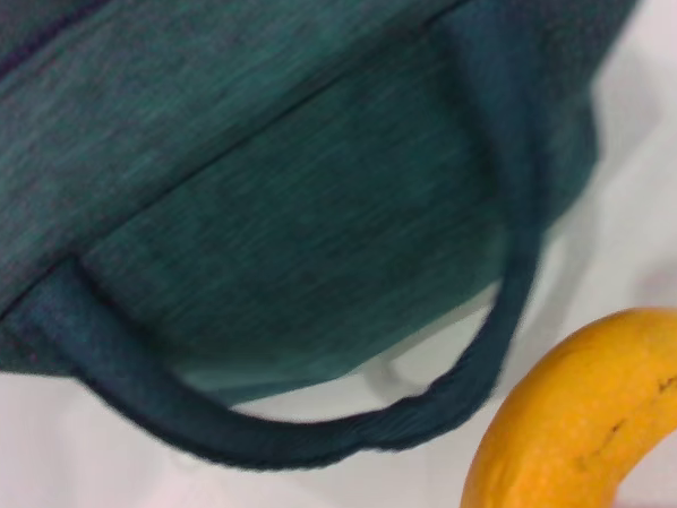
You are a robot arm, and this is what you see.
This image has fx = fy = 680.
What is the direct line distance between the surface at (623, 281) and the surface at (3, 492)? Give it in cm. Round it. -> Approx. 30 cm
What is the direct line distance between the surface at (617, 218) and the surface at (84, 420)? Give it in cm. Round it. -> Approx. 27 cm
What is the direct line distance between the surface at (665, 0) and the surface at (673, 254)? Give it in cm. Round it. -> Approx. 14 cm
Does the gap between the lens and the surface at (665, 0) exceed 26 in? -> No
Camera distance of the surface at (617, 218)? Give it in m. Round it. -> Approx. 0.30 m
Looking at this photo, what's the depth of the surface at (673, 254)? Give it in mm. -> Approx. 289 mm
